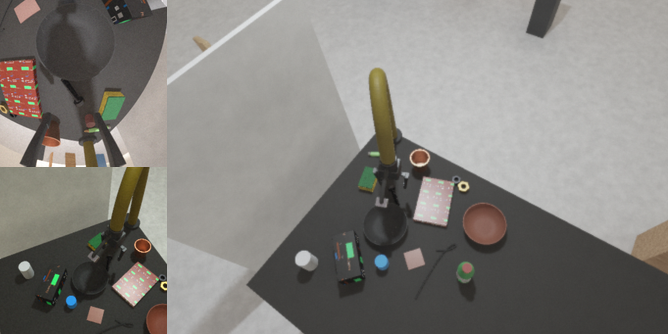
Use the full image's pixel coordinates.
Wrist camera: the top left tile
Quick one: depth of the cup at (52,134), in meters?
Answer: 0.213 meters
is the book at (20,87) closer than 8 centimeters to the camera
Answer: No
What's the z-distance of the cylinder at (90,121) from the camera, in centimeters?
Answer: 24.9 centimeters
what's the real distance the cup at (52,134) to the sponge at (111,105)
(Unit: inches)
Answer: 7.6 inches
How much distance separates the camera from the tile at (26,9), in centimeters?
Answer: 11.9 centimeters
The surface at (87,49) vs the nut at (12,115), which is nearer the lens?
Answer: The surface at (87,49)
